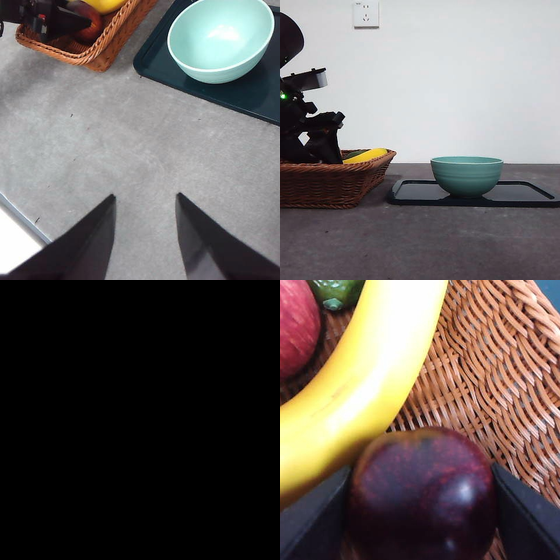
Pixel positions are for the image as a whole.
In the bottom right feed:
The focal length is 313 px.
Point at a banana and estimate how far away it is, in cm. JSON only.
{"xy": [344, 391], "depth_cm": 13.7}
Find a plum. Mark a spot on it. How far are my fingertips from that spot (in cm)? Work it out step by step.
Where the fingertips would meet: pixel (424, 474), depth ≈ 12.3 cm
Plum: pixel (423, 498), depth ≈ 9.8 cm
Ahead = object depth - fingertip depth = 9.8 - 12.3 = -2.5 cm
Right of the fingertips ≈ -0.1 cm
Down from the fingertips ≈ 0.1 cm
Distance = √(ahead² + right² + down²) = √((-2.5)² + (-0.1)² + 0.1²) = 2.5 cm
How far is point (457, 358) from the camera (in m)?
0.197
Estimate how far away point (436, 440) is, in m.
0.114
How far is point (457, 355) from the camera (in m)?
0.196
